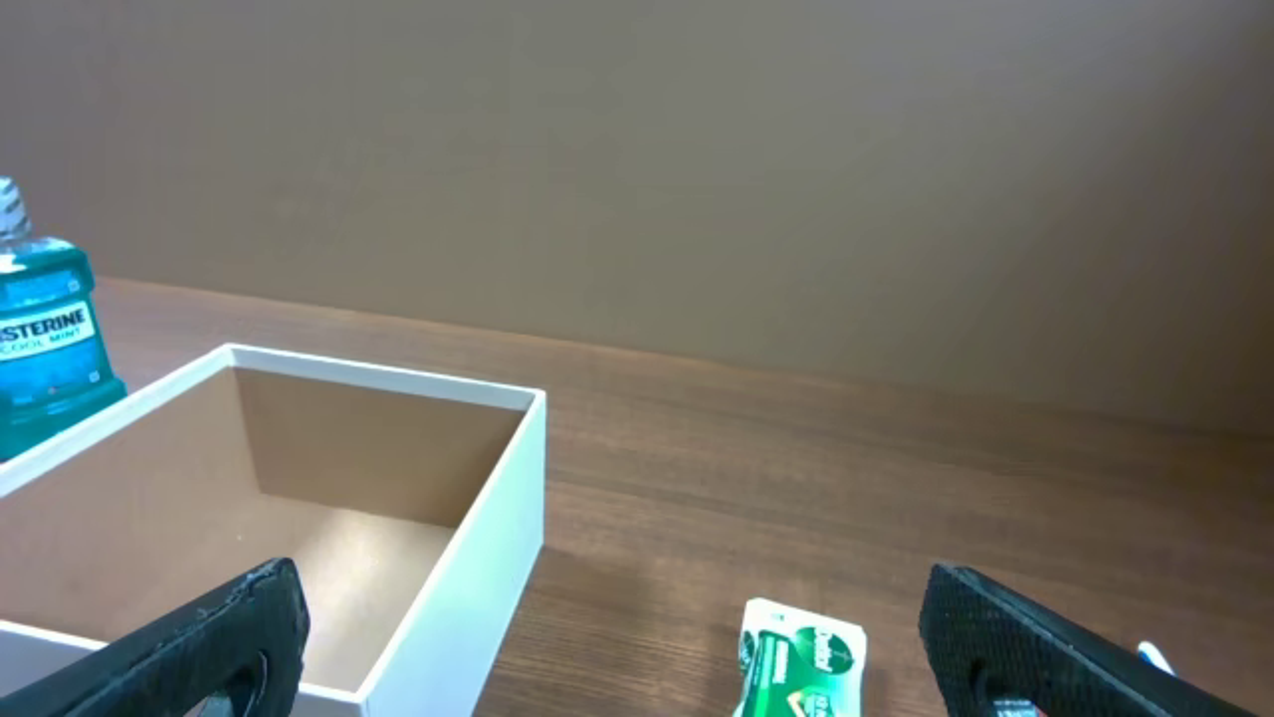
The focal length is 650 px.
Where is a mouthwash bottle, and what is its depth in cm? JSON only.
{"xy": [40, 349], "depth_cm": 39.6}
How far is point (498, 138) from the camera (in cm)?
57.9
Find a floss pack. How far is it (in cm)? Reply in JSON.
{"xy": [801, 668], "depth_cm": 27.6}
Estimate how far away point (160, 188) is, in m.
0.657
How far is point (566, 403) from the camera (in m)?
0.534
